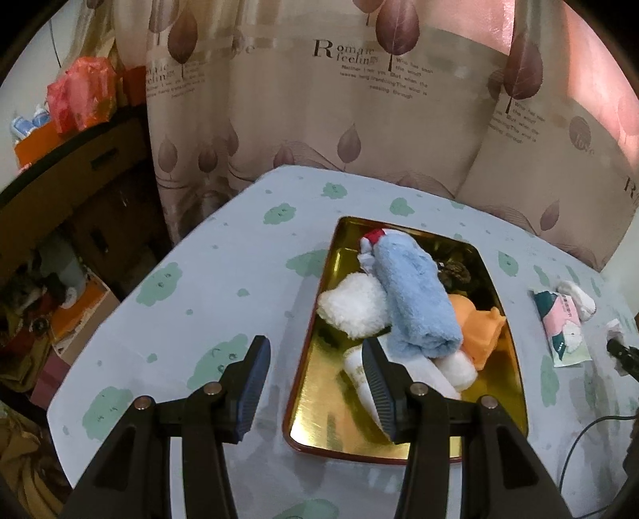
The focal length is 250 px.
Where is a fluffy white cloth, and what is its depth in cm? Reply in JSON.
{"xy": [356, 307], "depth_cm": 18.8}
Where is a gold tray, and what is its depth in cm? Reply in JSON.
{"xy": [327, 422], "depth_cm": 15.7}
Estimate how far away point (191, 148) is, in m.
0.495
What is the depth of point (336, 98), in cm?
39.5
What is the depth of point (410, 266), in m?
0.191
